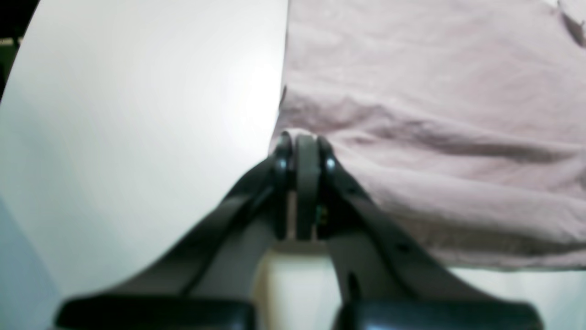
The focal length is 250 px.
Determine whether point [120, 134] is located at a distance greater than 3 inches from the camera.
Yes.
What's the z-distance of point [28, 120] from the camera (inches)?
7.5 inches.
Is point [16, 241] or point [539, 107] the nearer one?
Point [16, 241].
Which one is closer up, point [525, 131] or point [83, 163]?
Point [83, 163].
Looking at this photo, what's the depth of point [211, 109] (inches)?
8.4 inches.
Length of the straight line joining point [120, 134] and point [211, 109] (inches)?
2.9 inches.
